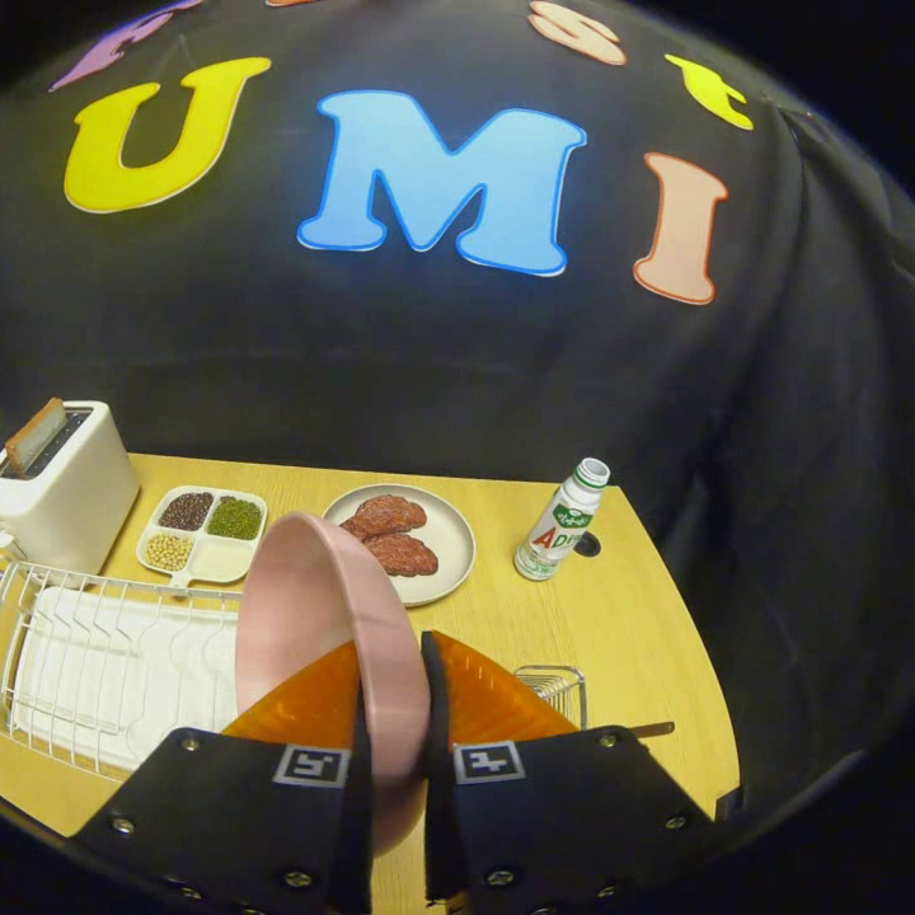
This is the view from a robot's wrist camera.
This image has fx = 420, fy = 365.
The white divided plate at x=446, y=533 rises 25 millimeters from the table.
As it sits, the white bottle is 188 millimeters tall.
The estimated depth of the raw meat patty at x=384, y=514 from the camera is 526 millimeters.
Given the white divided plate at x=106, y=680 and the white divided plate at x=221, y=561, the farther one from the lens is the white divided plate at x=221, y=561.
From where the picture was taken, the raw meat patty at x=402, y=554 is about 479 millimeters away.
